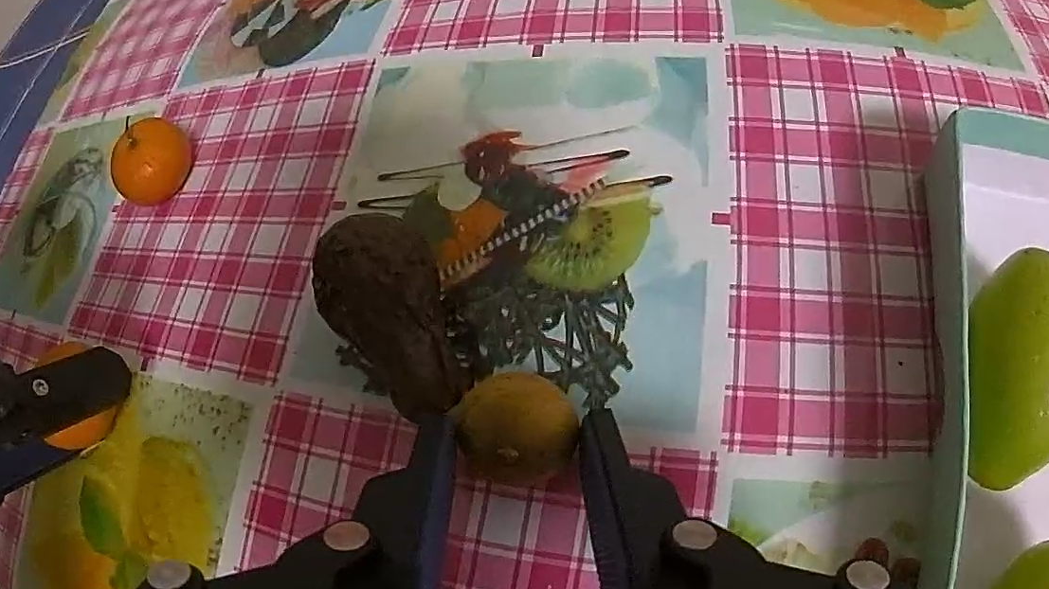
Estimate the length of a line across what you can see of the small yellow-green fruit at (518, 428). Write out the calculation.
True size ≈ 2.6 cm
Edge pixels: (498, 373), (539, 486)
Size in the image = sqrt((539 - 498)^2 + (486 - 373)^2) = 120 px
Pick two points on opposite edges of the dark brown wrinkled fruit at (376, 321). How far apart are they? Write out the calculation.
True size ≈ 2.8 cm
Edge pixels: (337, 336), (442, 298)
Size in the image = sqrt((442 - 337)^2 + (336 - 298)^2) = 112 px
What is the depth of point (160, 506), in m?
0.149
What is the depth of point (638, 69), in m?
0.171
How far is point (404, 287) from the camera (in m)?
0.133
